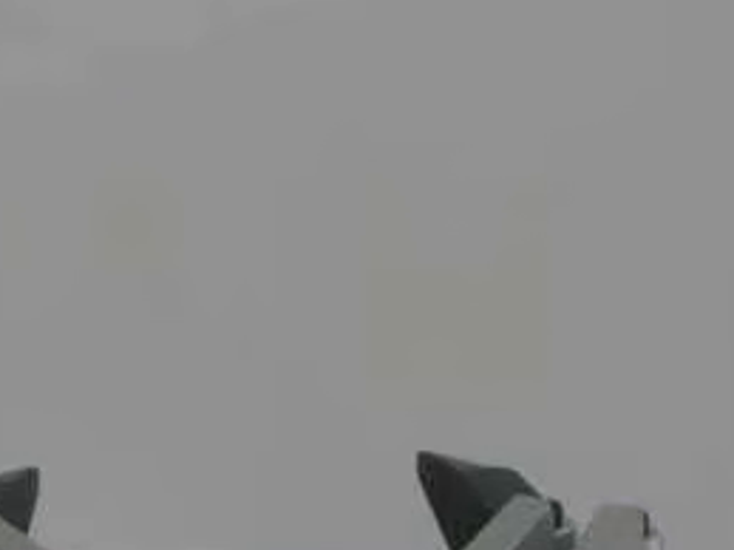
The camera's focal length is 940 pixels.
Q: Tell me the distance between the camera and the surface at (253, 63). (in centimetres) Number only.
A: 63.9
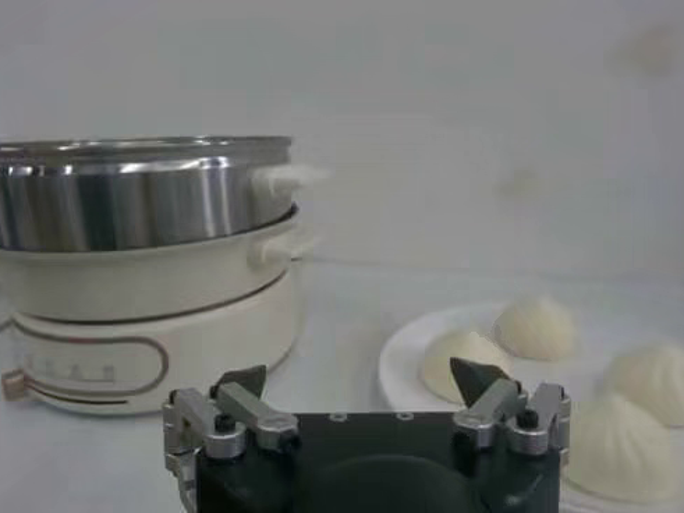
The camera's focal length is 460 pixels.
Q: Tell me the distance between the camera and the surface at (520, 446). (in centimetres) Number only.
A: 14.6
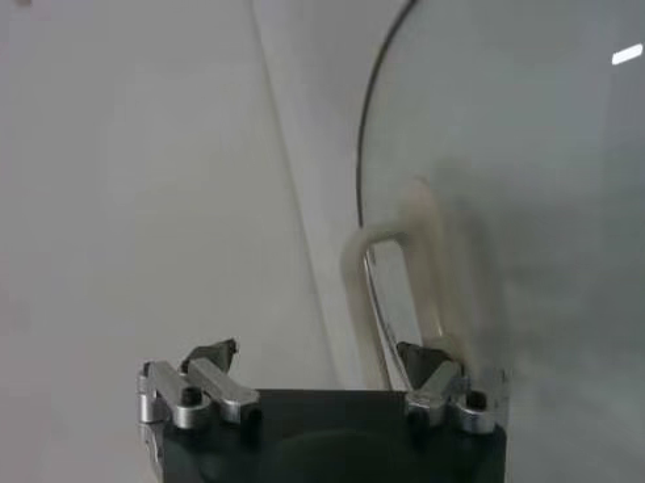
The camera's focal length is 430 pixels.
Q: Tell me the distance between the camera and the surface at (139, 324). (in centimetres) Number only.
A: 50.4
